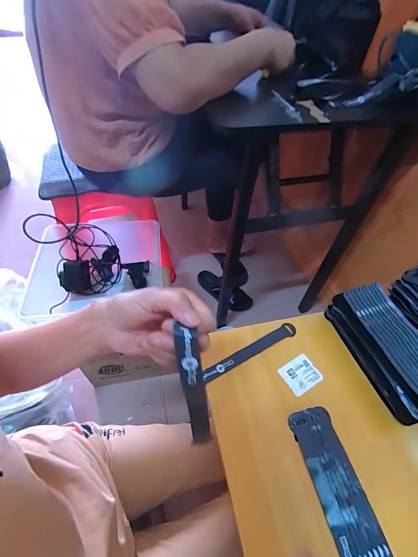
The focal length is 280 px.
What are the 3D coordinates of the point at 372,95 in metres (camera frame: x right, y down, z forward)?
(0.329, -0.369, 0.560)

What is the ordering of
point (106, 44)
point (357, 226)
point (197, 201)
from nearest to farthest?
point (106, 44), point (357, 226), point (197, 201)

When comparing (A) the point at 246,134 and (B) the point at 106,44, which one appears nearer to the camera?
(B) the point at 106,44

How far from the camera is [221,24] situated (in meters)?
0.837

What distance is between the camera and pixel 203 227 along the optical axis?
5.290 feet

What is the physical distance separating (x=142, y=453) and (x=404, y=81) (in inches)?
33.18

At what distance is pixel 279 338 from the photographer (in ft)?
1.608

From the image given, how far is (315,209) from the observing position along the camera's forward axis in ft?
2.432

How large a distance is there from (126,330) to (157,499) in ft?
1.164

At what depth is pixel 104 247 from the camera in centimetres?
80.1

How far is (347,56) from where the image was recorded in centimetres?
70.4

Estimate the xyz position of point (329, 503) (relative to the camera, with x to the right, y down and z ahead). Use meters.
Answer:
(0.151, 0.282, 0.348)

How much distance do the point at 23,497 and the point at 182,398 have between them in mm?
708

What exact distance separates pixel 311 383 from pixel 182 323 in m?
0.317

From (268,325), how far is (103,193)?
640 millimetres

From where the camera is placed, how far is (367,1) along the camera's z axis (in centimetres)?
65.9

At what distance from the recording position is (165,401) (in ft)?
2.902

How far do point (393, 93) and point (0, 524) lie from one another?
0.822 meters

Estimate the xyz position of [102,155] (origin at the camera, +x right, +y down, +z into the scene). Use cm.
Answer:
(-27.5, -31.6, 71.6)

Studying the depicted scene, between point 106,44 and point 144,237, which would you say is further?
point 144,237

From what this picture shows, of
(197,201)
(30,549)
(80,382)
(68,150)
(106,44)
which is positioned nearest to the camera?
(30,549)

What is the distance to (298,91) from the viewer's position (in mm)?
565

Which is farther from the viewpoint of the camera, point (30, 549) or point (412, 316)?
point (412, 316)
